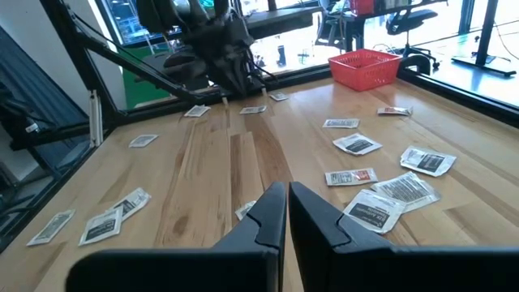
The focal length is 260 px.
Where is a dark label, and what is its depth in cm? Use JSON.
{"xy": [365, 212], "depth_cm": 28.4}
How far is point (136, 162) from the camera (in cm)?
49.8
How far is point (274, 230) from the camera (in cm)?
6.5
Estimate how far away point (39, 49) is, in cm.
245.3
